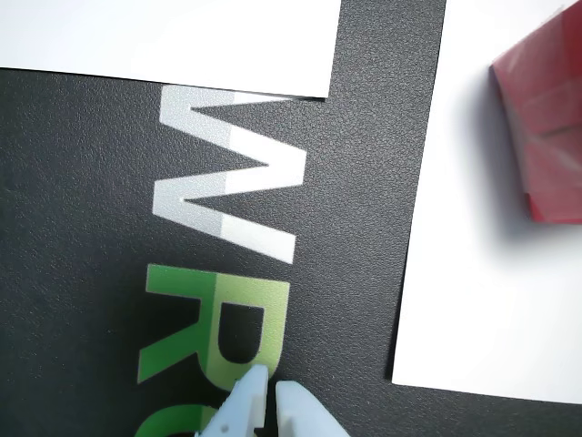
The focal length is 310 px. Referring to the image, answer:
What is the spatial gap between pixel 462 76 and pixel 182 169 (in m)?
0.102

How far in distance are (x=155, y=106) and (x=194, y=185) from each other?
0.030 meters

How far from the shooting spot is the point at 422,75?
0.109m

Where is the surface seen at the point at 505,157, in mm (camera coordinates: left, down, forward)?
(-84, -29, 111)

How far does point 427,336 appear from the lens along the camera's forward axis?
11.9cm

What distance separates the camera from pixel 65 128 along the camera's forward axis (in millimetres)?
111

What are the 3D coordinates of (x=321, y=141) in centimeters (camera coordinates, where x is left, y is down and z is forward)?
(-2.0, -3.4, 11.1)

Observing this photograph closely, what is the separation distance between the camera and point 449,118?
0.110m

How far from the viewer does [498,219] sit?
0.113 m

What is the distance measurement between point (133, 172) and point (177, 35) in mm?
49

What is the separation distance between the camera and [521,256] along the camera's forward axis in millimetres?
115

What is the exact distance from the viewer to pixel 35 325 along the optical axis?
0.393 ft

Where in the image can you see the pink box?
[546, 137]

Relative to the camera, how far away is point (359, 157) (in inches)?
4.38

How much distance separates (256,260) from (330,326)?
3.7 cm
